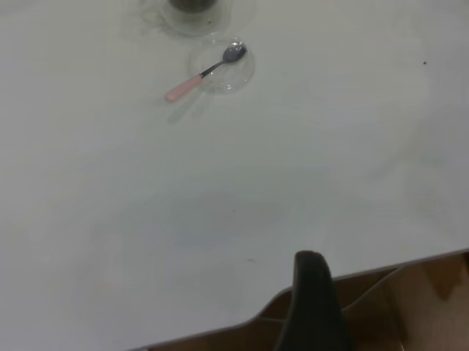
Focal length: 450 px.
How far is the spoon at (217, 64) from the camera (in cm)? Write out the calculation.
Physical size ≈ 12.9 cm
Opposite edges: (169, 101), (244, 45)
Apparent size = √((244 - 169)² + (101 - 45)²) = 94 px
Distance = focal length · physical size / apparent size = 450 · 12.9 / 94 = 61.8 cm
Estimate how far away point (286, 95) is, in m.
0.568
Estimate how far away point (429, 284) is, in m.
1.354
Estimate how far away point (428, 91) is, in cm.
56.6
